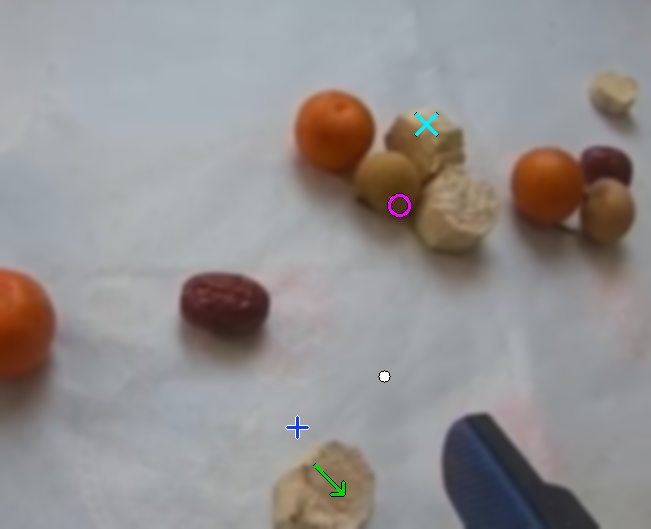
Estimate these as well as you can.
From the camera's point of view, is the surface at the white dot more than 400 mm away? no
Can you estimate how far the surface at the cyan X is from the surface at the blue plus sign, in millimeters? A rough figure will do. around 125 mm
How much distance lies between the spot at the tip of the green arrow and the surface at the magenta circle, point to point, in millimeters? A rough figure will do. around 113 mm
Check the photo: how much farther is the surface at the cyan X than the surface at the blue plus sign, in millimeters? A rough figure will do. around 48 mm
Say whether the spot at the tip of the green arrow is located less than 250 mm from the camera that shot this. yes
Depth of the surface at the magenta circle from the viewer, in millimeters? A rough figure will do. around 235 mm
